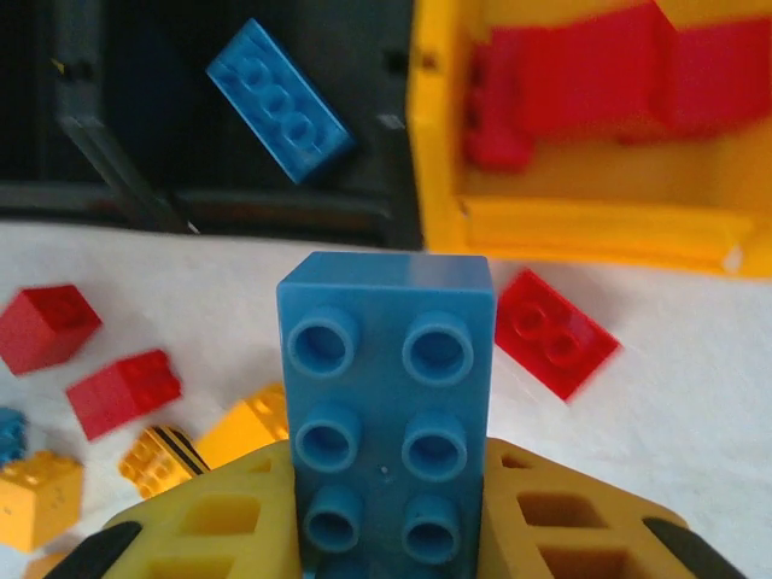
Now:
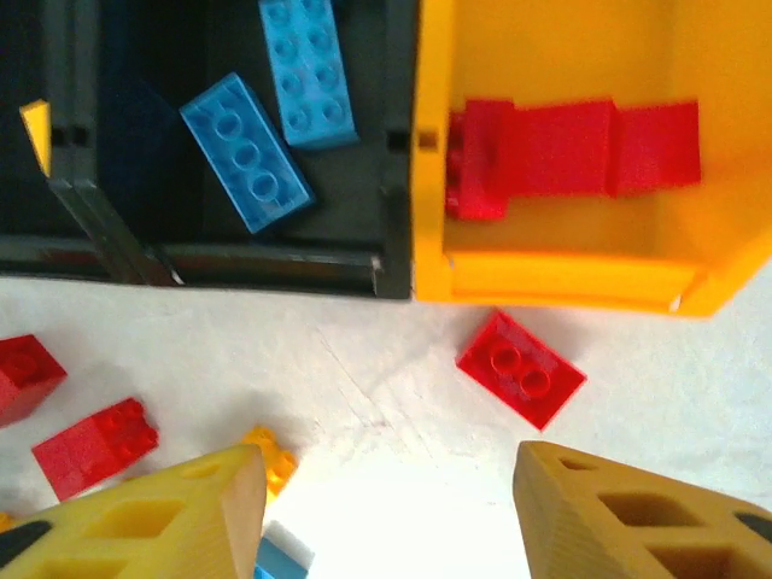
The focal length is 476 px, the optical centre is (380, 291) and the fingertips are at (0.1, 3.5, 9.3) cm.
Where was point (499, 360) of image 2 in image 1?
[523, 324]
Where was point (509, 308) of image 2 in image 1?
[536, 266]
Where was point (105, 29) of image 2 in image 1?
out of view
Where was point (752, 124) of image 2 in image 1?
out of view
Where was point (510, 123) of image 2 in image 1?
[538, 48]
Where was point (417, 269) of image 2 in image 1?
[427, 216]
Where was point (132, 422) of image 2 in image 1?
[156, 372]
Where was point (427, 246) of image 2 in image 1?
[435, 188]
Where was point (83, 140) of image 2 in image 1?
[89, 76]
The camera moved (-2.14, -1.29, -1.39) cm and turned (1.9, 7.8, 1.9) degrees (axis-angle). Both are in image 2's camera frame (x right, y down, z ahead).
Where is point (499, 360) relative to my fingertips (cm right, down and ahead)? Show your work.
In image 1: (523, 324)
Lens distortion: small
With the camera's turn undone = (523, 324) rotated by (-1.9, -7.8, -1.9) degrees = (456, 335)
Parallax in x = 456 - 499 = -43 px
Pixels from centre = 456 - 380 = 76 px
Depth = (focal length * move right - pixels from centre * move ahead) / parallax = (476 * (-2.14) - 76 * (-1.39)) / (-43) = (-1018.64 - (-105.64)) / (-43) = -913 / (-43) = 21.2 cm
Right of the camera = (x - centre x) * depth / focal length = (499 - 380) * 21.2 / 476 = 5.3 cm
Down from the camera = (y - centre y) * depth / focal length = (360 - 291) * 21.2 / 476 = 3.1 cm
From the fingertips = (right, down, depth) - fingertips = (5.3, 3.1, 21.2) - (0.1, 3.5, 9.3) = (5.2, -0.4, 11.9) cm
Between the fingers? no
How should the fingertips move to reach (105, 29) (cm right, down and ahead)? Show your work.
In image 1: out of view, so can't triangulate
Estimated depth ≈ 16.6 cm
Right of the camera ≈ -9.7 cm
Down from the camera ≈ -9.3 cm
From the fingertips = (right, down, depth) - fingertips = (-9.7, -9.3, 16.6) - (0.1, 3.5, 9.3) = (-9.8, -12.8, 7.3) cm
Between the fingers? no
